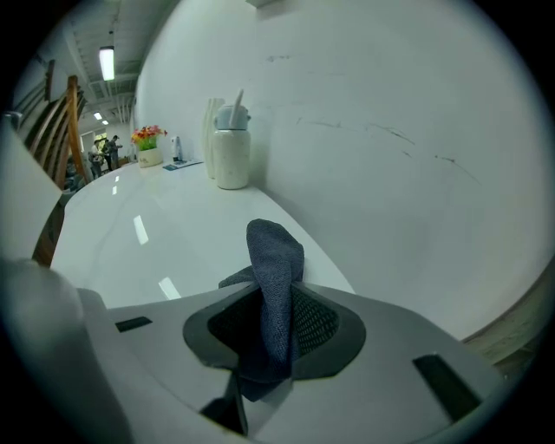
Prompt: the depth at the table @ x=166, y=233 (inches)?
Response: 6.5 in.

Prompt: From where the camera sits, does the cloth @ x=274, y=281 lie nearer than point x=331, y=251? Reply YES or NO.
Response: YES.

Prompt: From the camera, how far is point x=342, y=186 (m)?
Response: 0.243 m.

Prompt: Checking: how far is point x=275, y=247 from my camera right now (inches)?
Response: 5.0 in.

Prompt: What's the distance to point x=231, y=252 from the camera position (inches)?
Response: 6.3 in.

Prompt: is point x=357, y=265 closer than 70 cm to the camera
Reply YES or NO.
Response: YES.

